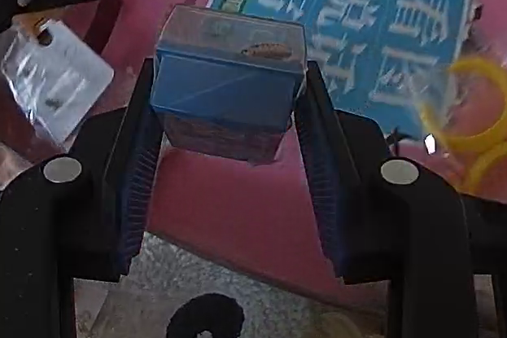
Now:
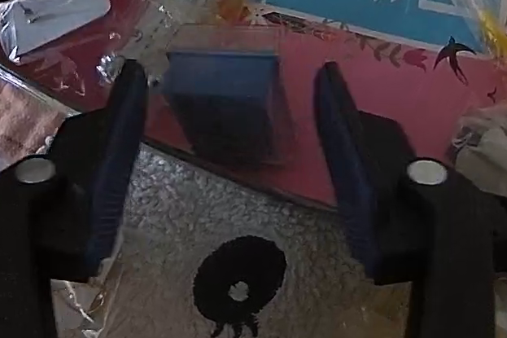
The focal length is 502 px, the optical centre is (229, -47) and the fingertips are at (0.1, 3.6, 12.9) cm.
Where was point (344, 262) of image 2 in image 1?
[292, 318]
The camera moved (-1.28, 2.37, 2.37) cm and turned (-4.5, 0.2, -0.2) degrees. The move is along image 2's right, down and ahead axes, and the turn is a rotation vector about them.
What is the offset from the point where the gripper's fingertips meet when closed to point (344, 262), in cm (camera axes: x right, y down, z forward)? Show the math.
Same point in image 1: (292, 318)
Lens distortion: too large to triangulate
Depth by eye ≈ 12.4 cm
Right of the camera ≈ 3.4 cm
Down from the camera ≈ 9.1 cm
Offset = (right, down, depth) - fingertips = (3.4, 9.1, 12.4) - (0.1, 3.6, 12.9) = (3.3, 5.5, -0.5) cm
Between the fingers? no
